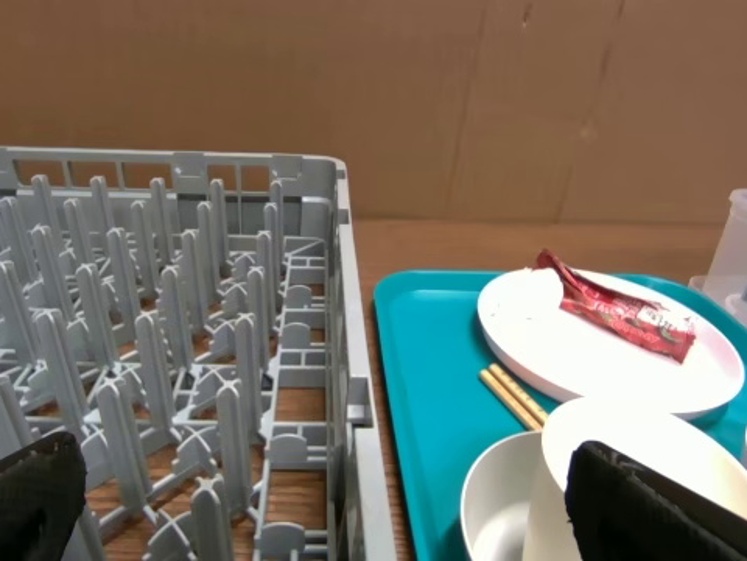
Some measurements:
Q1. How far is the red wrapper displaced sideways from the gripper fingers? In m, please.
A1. right 0.243m

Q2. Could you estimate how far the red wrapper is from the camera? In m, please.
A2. 0.410m

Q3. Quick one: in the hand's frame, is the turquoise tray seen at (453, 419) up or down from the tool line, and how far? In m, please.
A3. down 0.152m

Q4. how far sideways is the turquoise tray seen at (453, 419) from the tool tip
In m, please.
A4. right 0.081m

